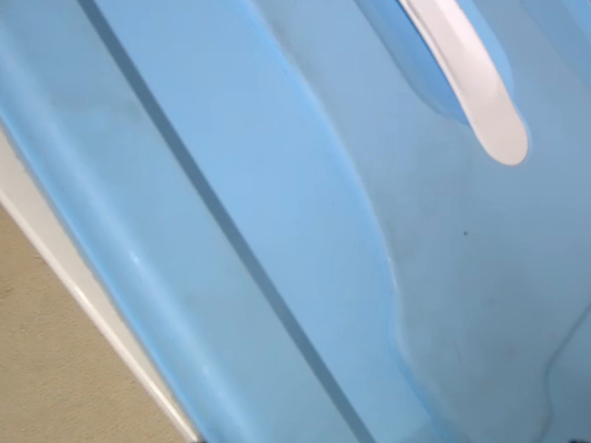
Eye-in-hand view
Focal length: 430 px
How far is the surface at column 161, row 213 from where the picture was taken? approx. 0.099 m
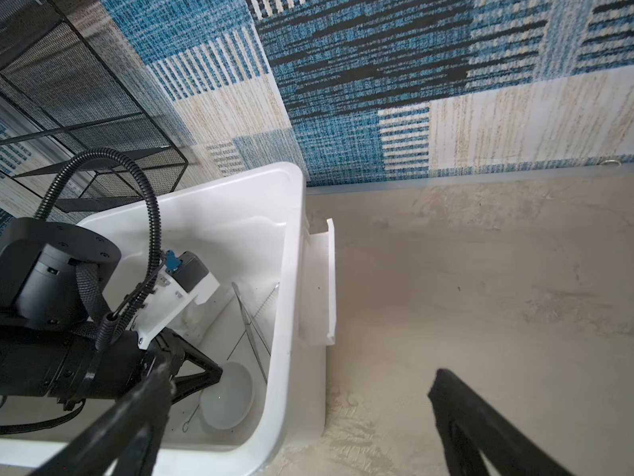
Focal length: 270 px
How far is the surface at column 405, row 138 from where the picture was taken? approx. 0.423 m
